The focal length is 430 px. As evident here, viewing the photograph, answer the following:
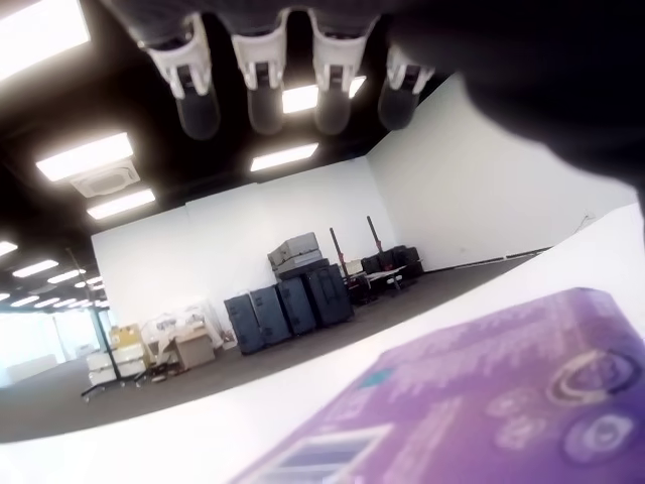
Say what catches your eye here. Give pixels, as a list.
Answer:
- pack (484, 404)

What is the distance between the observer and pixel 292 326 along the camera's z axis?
528.9cm

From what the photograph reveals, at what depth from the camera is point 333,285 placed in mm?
5376

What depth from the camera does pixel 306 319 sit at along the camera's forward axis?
209.53 inches

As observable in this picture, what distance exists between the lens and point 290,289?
17.382ft
